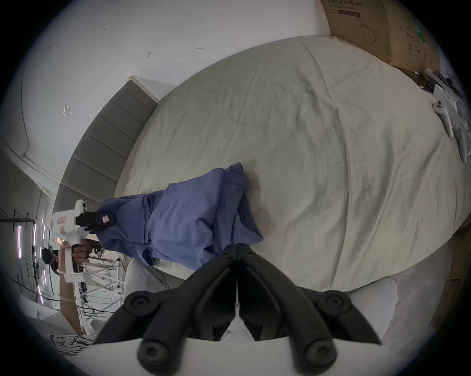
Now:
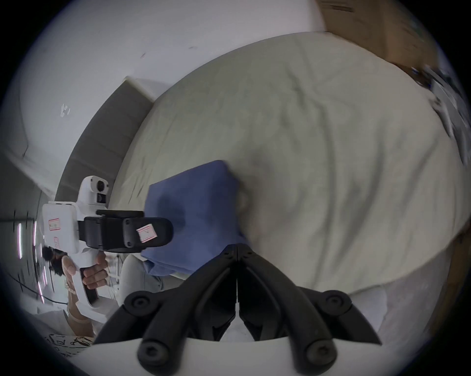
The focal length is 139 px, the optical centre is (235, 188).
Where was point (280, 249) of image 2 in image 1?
[299, 246]
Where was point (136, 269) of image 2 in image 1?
[141, 272]
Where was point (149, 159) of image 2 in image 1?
[155, 159]
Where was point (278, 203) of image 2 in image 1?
[296, 201]
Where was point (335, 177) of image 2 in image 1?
[349, 176]
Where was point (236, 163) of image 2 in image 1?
[252, 163]
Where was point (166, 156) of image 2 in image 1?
[175, 156]
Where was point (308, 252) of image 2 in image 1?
[327, 247]
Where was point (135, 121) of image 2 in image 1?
[139, 121]
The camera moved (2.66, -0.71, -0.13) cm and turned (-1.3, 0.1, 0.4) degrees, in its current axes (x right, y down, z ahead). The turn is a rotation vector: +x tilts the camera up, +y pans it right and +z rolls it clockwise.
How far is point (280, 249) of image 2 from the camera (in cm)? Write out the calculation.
Match in image 1: (299, 246)
Lens distortion: too large to triangulate
Depth by eye ≈ 16.4 cm
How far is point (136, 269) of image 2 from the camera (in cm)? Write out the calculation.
Match in image 1: (141, 272)
Lens distortion: too large to triangulate
Depth by eye ≈ 27.6 cm
